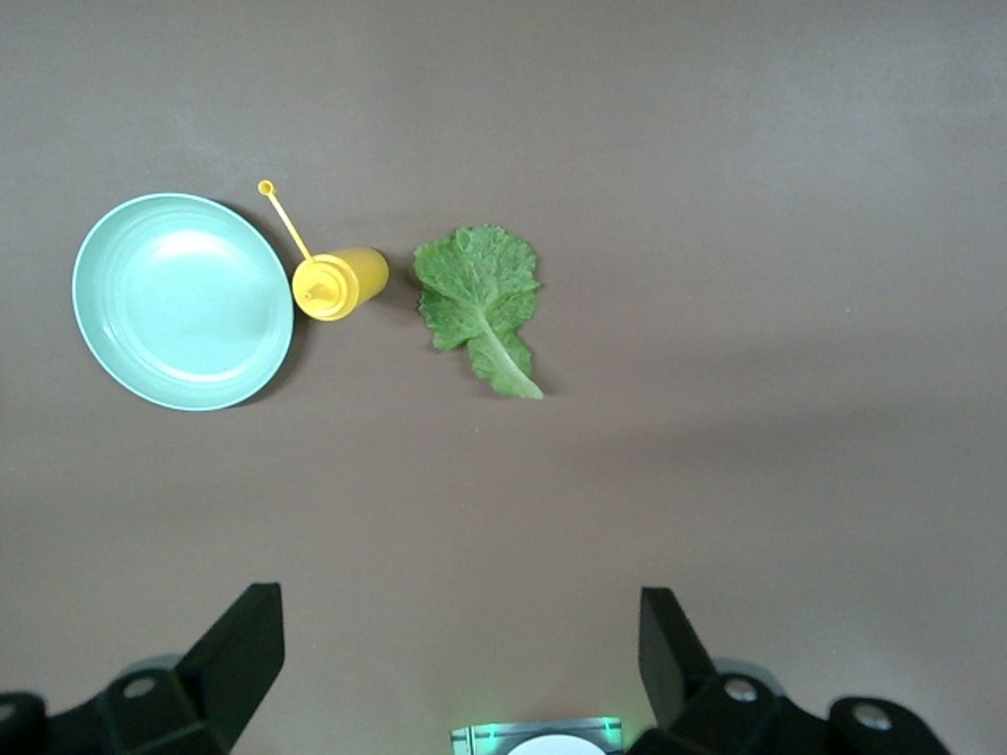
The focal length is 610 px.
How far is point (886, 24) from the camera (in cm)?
52.7
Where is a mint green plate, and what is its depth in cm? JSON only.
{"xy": [183, 305], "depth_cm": 57.0}
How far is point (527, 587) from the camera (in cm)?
65.7
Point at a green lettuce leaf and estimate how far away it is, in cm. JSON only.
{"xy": [477, 271], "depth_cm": 55.8}
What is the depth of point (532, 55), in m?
0.528
